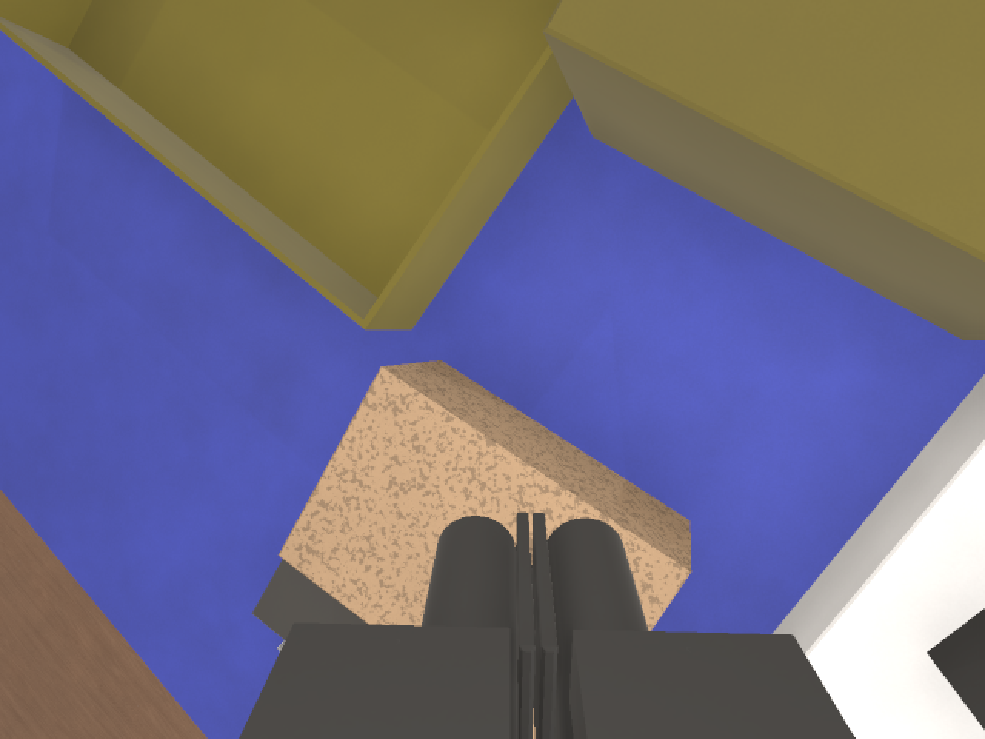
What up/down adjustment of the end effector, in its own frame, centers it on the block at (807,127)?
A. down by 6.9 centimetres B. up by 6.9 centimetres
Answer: B
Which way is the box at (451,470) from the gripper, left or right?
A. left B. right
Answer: A
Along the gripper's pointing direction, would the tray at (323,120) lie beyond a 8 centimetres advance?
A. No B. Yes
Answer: B
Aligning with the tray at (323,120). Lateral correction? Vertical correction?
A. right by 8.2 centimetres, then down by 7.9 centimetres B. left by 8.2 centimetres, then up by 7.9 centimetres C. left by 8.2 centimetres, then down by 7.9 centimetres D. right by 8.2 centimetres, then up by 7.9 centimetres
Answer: B
